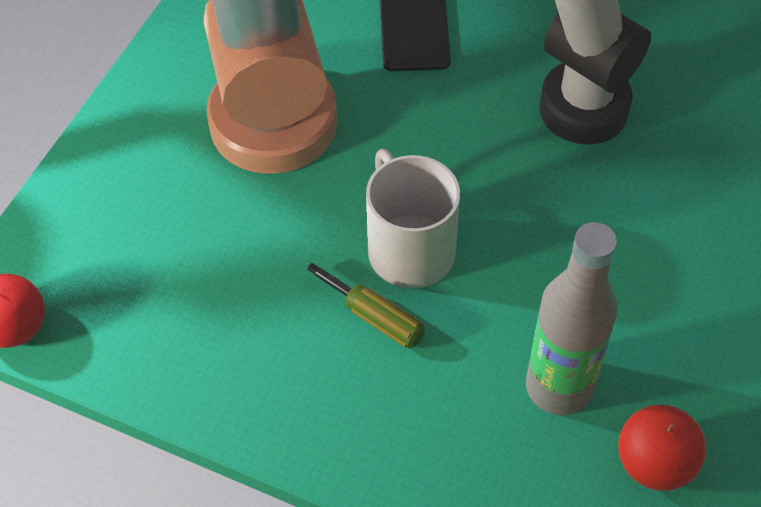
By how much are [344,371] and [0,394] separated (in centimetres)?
99.0

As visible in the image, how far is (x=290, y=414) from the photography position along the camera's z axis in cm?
106.8

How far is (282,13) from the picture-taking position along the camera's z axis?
1075 millimetres

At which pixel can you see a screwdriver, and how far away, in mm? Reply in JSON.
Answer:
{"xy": [376, 310], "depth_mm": 1096}

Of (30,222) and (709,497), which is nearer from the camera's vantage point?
(709,497)

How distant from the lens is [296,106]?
114.8 centimetres

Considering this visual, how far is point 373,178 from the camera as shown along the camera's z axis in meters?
1.091

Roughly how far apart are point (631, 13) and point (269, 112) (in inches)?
17.17

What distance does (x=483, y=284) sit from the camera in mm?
1139

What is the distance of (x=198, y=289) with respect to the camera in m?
1.139

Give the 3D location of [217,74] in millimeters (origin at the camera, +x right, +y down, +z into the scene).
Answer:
(-151, -166, 1132)

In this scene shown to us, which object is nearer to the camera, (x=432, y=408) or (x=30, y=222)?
(x=432, y=408)

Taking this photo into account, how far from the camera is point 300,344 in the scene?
3.631 feet

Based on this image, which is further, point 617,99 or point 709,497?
point 617,99

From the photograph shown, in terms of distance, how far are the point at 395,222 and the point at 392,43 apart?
0.743 ft

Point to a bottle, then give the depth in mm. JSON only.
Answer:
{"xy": [574, 325], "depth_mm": 944}

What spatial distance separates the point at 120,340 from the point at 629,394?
0.459 meters

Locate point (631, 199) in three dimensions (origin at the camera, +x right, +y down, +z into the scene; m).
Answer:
(0.245, -0.053, 1.191)

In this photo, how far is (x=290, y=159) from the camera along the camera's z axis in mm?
1194
